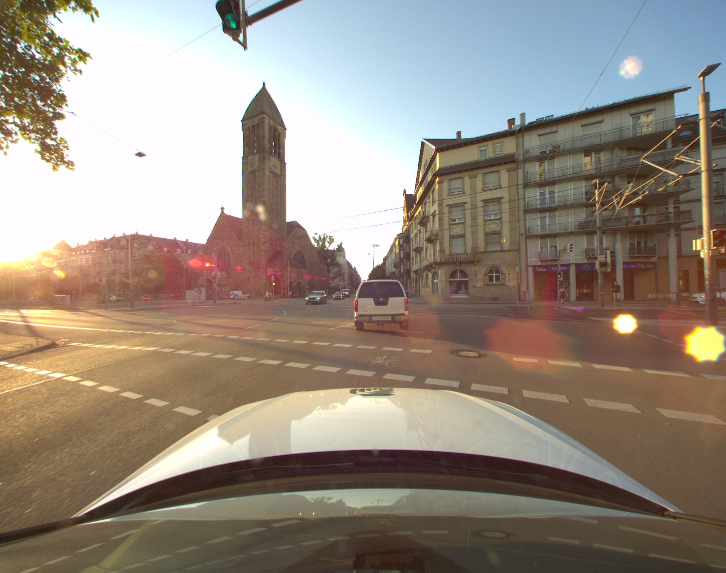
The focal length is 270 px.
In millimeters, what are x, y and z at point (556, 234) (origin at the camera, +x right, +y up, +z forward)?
(19587, 5161, 28205)

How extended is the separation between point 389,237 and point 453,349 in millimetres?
15856

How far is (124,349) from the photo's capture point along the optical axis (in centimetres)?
792

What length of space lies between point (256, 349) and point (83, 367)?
11.4 feet

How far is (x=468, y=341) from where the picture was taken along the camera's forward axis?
7.39m

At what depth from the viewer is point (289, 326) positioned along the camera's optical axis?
1136 centimetres

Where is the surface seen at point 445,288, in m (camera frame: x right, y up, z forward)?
(9.35, -0.41, 32.96)

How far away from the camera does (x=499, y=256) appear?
3045 cm

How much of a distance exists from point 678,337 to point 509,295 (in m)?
23.3

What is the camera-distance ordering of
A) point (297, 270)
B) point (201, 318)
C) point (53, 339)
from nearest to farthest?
point (53, 339) → point (201, 318) → point (297, 270)

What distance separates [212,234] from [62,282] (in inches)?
1934

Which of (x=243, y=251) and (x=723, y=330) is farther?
(x=243, y=251)

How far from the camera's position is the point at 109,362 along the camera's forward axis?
6.20 meters

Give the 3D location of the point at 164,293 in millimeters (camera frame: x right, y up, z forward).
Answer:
(-58656, -2538, 78259)

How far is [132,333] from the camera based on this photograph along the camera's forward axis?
11437 millimetres

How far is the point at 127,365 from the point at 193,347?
1.83 metres

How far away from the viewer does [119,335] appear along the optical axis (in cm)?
1101

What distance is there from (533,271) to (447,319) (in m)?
22.2

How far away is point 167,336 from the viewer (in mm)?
10167

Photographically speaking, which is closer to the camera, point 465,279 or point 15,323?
point 15,323

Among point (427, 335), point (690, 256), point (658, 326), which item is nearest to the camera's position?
point (427, 335)

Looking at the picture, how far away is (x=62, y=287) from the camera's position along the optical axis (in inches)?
2939
